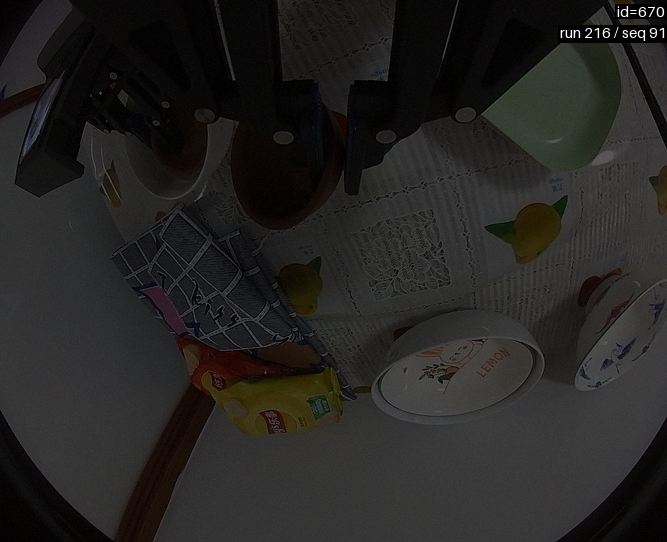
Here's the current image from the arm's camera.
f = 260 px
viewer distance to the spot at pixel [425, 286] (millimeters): 239
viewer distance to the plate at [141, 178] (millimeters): 185
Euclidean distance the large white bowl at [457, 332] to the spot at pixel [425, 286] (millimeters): 61
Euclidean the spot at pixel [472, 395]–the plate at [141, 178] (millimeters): 457
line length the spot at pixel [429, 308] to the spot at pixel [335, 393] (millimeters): 177
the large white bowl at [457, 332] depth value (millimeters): 191
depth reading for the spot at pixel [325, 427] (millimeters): 353
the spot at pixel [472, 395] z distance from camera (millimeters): 266
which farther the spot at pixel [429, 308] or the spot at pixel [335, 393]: spot at pixel [335, 393]
